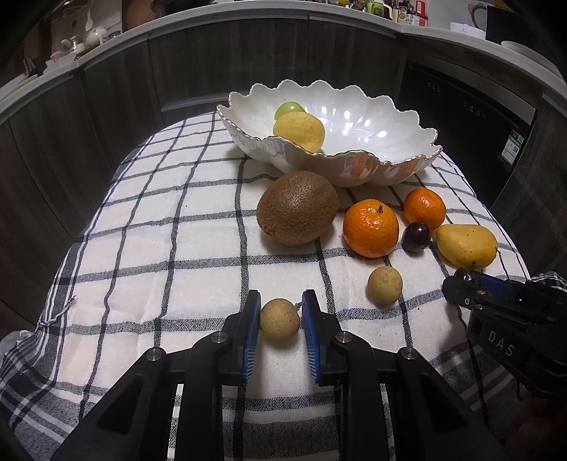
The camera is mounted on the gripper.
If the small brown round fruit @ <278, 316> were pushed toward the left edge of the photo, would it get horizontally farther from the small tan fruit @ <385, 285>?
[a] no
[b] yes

b

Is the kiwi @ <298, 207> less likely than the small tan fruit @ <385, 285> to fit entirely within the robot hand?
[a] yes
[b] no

a

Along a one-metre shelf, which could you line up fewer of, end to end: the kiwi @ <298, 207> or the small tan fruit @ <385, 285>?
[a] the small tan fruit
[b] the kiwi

b

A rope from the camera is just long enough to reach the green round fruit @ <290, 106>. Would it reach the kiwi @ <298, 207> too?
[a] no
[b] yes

b

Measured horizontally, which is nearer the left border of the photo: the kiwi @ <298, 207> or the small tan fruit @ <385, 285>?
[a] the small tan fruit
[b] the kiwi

b

